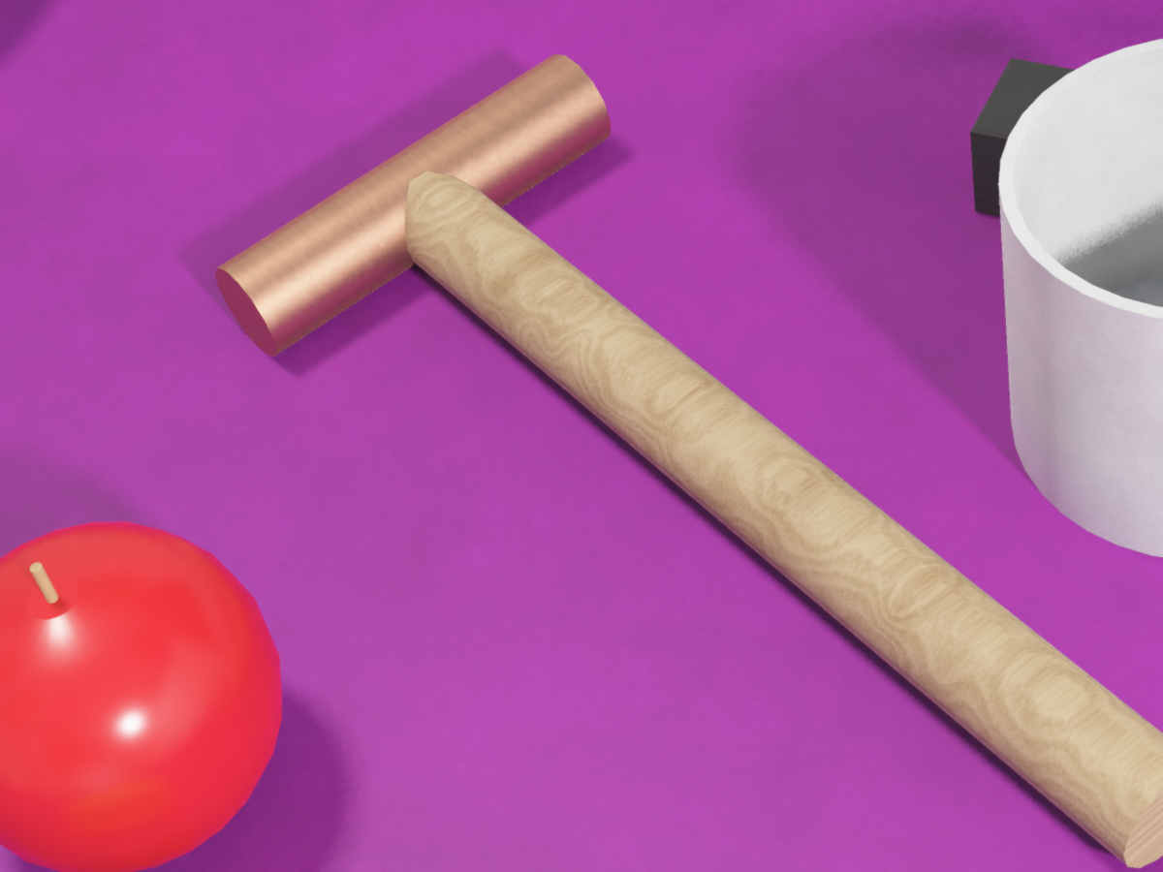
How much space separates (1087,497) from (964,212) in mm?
110

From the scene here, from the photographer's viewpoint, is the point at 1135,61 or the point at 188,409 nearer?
the point at 1135,61

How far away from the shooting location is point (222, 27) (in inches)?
28.54

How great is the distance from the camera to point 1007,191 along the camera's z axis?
1.686 ft

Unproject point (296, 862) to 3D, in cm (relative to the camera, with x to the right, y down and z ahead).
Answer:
(-6.2, 9.2, 52.3)

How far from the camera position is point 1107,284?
1.921ft

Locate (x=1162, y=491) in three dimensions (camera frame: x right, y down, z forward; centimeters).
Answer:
(12.5, 1.2, 52.2)

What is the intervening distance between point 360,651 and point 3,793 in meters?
0.099

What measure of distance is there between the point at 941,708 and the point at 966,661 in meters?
0.017

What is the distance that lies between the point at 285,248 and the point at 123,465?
6.8 centimetres

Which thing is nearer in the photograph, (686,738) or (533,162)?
(686,738)

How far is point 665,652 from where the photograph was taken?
544 mm

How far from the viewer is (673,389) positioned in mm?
562

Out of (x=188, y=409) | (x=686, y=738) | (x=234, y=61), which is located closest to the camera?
(x=686, y=738)

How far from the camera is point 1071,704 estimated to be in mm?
487

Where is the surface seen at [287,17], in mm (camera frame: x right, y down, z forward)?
(-88, -125, 723)

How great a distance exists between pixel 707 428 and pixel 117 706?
0.151 m

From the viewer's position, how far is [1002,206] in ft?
1.679

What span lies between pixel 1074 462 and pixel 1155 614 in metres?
0.037

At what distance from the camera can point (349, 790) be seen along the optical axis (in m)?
0.534

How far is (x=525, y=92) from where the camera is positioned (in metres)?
0.640

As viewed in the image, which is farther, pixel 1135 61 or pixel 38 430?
pixel 38 430

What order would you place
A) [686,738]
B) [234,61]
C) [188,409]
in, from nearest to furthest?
[686,738]
[188,409]
[234,61]
